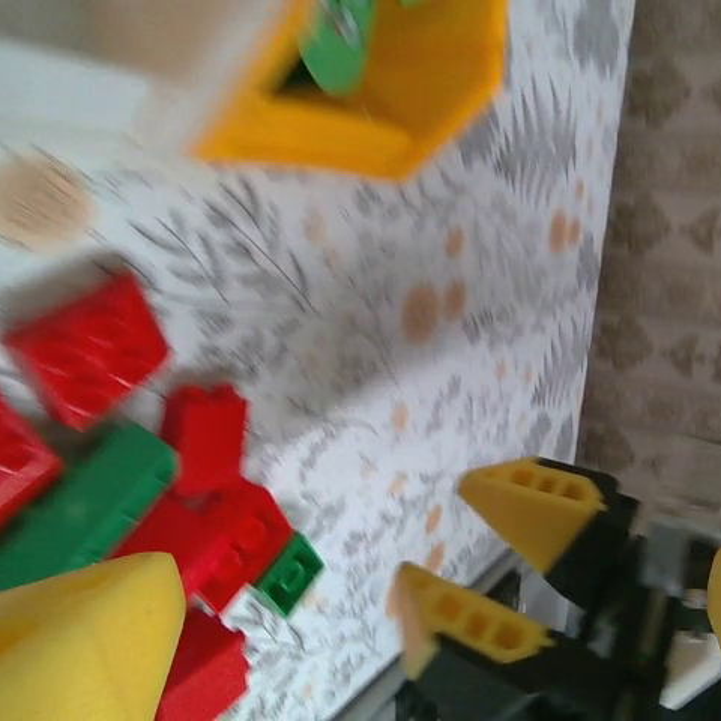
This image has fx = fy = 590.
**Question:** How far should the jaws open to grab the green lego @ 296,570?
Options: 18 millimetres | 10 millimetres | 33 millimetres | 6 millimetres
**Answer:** 33 millimetres

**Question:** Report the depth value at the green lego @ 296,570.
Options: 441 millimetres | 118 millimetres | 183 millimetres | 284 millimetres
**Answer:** 284 millimetres

